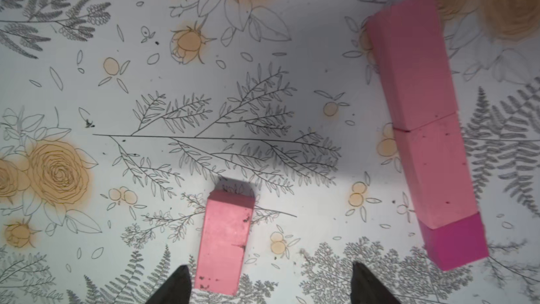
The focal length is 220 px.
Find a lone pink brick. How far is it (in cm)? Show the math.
Pixel: (225, 246)
Edge pixels: (214, 292), (232, 193)
Apparent size = sqrt((232 - 214)^2 + (292 - 193)^2) = 101 px
True size ≈ 6.3 cm
Depth = focal length * true size / apparent size = 220 * 6.3 / 101 = 13.7 cm
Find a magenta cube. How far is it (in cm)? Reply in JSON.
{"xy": [455, 242], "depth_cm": 13.5}
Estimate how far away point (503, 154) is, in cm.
13.8
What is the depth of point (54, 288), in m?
0.164
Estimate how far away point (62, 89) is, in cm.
13.4
